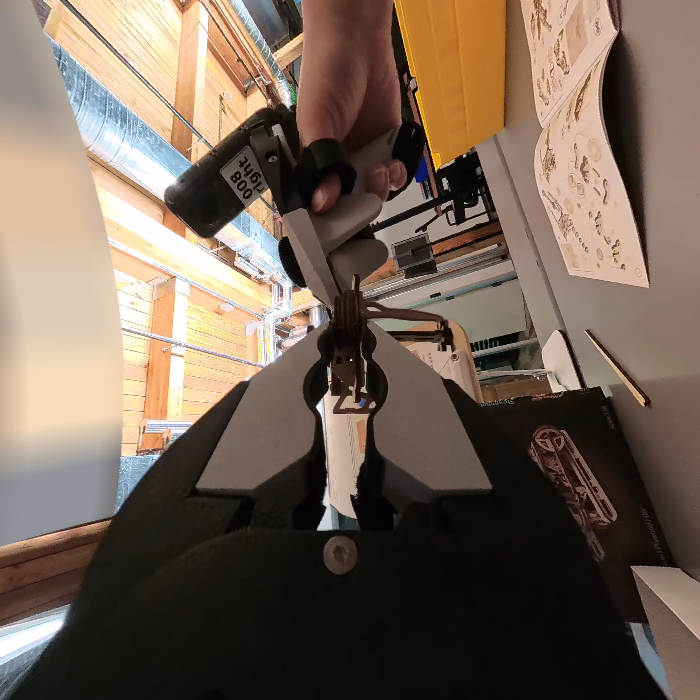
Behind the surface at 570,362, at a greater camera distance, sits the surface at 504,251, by 160.6 inches.
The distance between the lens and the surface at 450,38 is 12.8 inches.
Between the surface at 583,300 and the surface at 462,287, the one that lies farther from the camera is the surface at 462,287.
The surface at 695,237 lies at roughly 6.0 inches from the camera.
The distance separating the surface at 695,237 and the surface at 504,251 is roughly 198.2 inches.
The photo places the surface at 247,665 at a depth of 1.5 inches.
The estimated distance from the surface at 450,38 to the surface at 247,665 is 19.6 inches.
